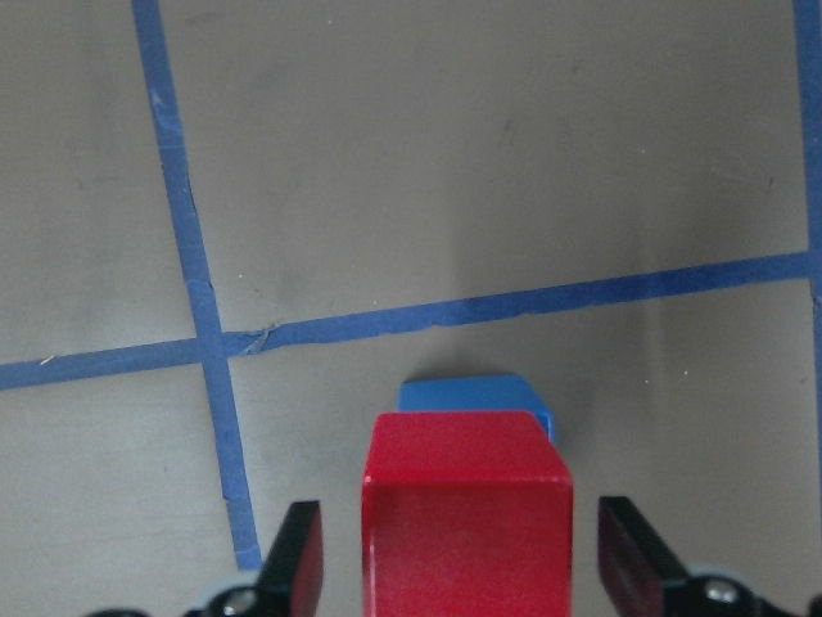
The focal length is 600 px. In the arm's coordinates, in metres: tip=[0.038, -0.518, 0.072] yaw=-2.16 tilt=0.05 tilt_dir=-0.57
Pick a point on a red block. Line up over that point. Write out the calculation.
Red block: at (466, 514)
Spot straight below the gripper: (457, 523)
Error right in the picture ≈ 0.001 m
Error up in the picture ≈ 0.011 m
Picture right, in the arm's axes = (cos(yaw), sin(yaw)) = (cos(-2.16), sin(-2.16)) = (-0.556, -0.831)
Picture up, in the arm's axes = (-sin(yaw), cos(yaw)) = (0.831, -0.556)
Move = error right × picture right + error up × picture up = 0.001 × (-0.556, -0.831) + 0.011 × (0.831, -0.556) = (0.009, -0.007) m
Target = tip + move = (0.038, -0.518) + (0.009, -0.007) = (0.047, -0.525) m
Length of the move = √(0.009² + (-0.007)²) = 0.011 m
Already lined up (within 0.02 m)? 0.011 < 0.02, so yes
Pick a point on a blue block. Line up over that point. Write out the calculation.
Blue block: at (474, 392)
Spot straight below the gripper: (457, 523)
Error right in the picture ≈ 0.011 m
Error up in the picture ≈ 0.024 m
Picture right, in the arm's axes = (cos(yaw), sin(yaw)) = (cos(-2.16), sin(-2.16)) = (-0.556, -0.831)
Picture up, in the arm's axes = (-sin(yaw), cos(yaw)) = (0.831, -0.556)
Move = error right × picture right + error up × picture up = 0.011 × (-0.556, -0.831) + 0.024 × (0.831, -0.556) = (0.014, -0.022) m
Target = tip + move = (0.038, -0.518) + (0.014, -0.022) = (0.052, -0.540) m
Length of the move = √(0.014² + (-0.022)²) = 0.026 m
Already lined up (within 0.02 m)? 0.026 ≥ 0.02, so no
